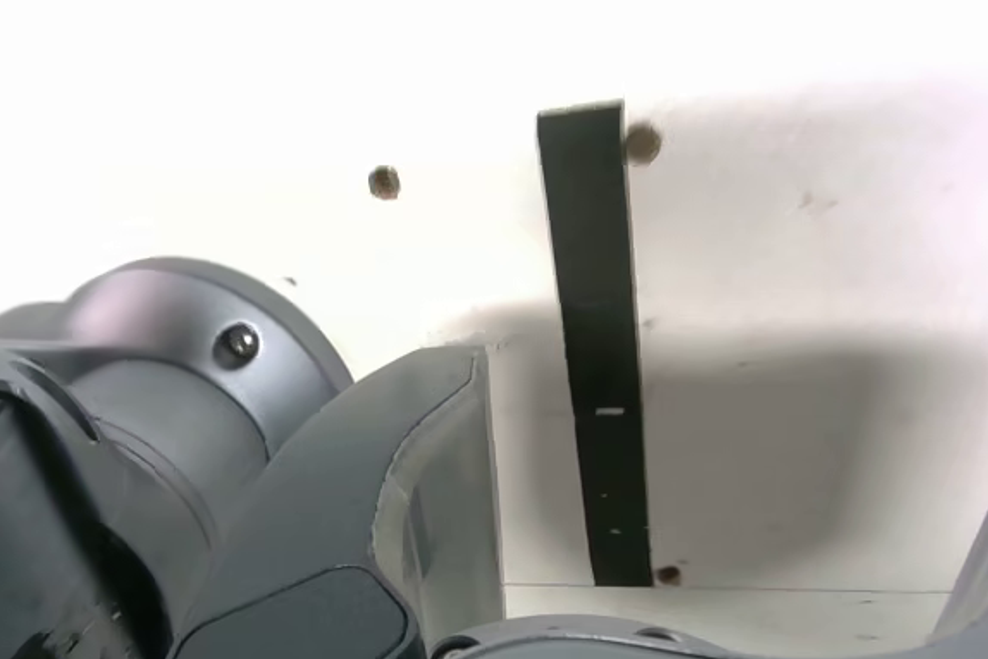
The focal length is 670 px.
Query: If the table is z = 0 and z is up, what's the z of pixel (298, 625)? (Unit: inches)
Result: 5.0
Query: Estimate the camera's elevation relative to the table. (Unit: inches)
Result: 6.7
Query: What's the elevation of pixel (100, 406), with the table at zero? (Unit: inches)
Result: 1.8
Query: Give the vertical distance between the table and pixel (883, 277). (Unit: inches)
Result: 0.0
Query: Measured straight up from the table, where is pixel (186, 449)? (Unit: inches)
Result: 1.8
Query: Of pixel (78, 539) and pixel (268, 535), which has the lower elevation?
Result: pixel (78, 539)
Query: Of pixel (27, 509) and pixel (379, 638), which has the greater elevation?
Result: pixel (379, 638)
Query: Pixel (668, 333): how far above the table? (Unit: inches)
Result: 0.0
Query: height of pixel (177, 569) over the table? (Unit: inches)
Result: 2.8
